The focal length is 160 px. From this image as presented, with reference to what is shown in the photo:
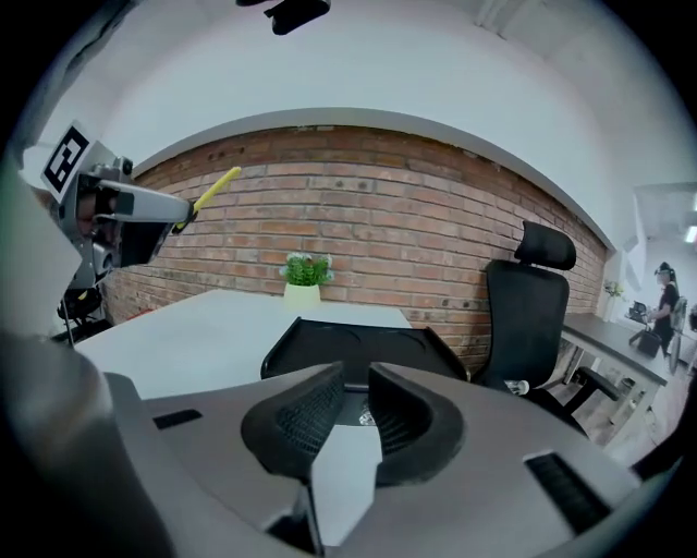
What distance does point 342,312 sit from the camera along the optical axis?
575mm

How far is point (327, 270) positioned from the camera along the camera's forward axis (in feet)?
1.98

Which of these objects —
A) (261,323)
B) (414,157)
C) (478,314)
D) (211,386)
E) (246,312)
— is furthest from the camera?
(478,314)

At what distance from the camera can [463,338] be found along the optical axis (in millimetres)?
678

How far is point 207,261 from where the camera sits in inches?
24.97

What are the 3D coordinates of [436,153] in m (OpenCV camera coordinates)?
(0.348, -0.531, 0.536)

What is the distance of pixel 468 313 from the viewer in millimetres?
653

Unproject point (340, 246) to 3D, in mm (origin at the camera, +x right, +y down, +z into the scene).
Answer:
(-43, -132, 615)

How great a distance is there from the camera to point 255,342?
34.5 centimetres

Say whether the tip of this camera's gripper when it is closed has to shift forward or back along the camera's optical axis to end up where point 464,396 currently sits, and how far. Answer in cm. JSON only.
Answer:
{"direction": "back", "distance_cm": 5.2}

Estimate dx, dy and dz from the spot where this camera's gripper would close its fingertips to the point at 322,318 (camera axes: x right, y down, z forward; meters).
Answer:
(-0.084, 0.065, 0.404)

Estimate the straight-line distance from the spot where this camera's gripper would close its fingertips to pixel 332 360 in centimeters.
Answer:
11.1

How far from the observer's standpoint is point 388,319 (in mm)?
547

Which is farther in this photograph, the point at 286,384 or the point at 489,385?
the point at 489,385

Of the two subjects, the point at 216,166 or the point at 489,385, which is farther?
the point at 216,166

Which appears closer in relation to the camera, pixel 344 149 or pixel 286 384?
pixel 286 384

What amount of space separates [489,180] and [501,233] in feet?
0.82

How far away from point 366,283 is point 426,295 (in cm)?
25.4

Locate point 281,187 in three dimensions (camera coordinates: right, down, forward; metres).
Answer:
(-0.280, -0.373, 0.577)

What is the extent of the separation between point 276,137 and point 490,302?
3.723 feet

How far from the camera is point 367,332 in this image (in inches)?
11.00

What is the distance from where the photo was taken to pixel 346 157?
0.55 metres

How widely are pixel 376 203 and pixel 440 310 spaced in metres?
0.51

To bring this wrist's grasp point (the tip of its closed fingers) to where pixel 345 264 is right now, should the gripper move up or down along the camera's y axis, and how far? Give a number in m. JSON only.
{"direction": "up", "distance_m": 0.119}

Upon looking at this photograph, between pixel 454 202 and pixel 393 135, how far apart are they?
1.205 feet

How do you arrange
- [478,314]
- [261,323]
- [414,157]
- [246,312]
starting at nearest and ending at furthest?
[261,323] < [246,312] < [414,157] < [478,314]

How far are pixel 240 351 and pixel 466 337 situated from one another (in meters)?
0.88
